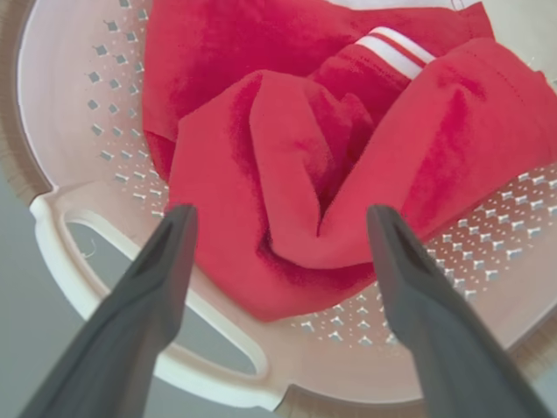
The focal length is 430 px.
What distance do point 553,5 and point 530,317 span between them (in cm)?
17.9

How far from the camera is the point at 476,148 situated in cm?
15.5

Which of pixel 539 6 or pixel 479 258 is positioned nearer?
pixel 479 258

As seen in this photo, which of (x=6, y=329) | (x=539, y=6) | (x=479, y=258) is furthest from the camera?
(x=6, y=329)

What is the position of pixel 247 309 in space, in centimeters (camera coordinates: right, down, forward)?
(-1.2, 3.9, 17.8)

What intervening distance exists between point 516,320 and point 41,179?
0.201m

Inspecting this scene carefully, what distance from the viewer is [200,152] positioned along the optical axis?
167 millimetres

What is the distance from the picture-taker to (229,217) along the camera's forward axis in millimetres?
165

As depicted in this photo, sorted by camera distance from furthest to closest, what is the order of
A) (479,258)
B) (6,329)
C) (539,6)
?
1. (6,329)
2. (539,6)
3. (479,258)

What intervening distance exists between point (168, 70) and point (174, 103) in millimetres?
16

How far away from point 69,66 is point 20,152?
0.045 metres

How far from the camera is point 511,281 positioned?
0.560 ft

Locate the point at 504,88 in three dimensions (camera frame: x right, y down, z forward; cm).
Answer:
(8.6, -4.5, 15.7)

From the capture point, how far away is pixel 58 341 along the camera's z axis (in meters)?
0.359

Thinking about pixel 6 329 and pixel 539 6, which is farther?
pixel 6 329

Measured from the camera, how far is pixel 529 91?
160mm

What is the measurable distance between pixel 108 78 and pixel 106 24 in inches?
1.03

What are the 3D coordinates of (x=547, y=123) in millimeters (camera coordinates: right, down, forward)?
(105, -33, 162)

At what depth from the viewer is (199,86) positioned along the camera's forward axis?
0.196 metres

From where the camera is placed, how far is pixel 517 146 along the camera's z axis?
0.162 m

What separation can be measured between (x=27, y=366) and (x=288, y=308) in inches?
11.58

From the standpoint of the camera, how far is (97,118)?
0.697 ft
